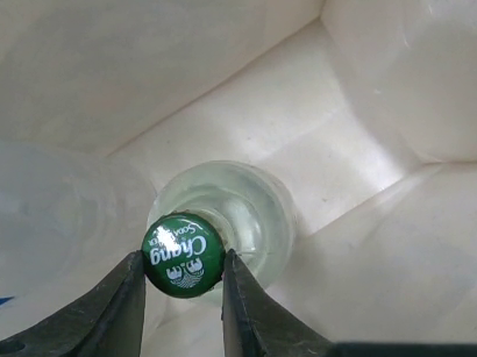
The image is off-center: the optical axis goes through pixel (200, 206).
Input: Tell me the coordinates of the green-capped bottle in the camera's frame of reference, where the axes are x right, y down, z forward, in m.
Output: (0.009, 0.000, 0.198)
